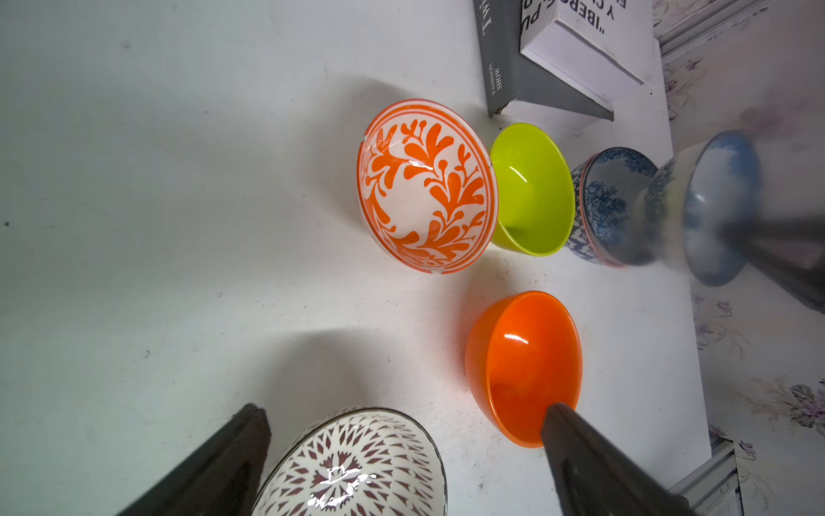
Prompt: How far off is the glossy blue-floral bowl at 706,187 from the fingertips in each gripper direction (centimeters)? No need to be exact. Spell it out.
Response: Right twenty-seven centimetres / up two centimetres / forward twenty centimetres

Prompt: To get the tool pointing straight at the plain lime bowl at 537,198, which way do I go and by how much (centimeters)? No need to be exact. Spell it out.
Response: Right thirteen centimetres / up zero centimetres

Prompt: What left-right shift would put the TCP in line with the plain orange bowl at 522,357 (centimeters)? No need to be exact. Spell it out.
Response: Right eleven centimetres

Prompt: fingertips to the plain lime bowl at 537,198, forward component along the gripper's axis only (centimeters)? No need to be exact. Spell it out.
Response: Twenty-three centimetres

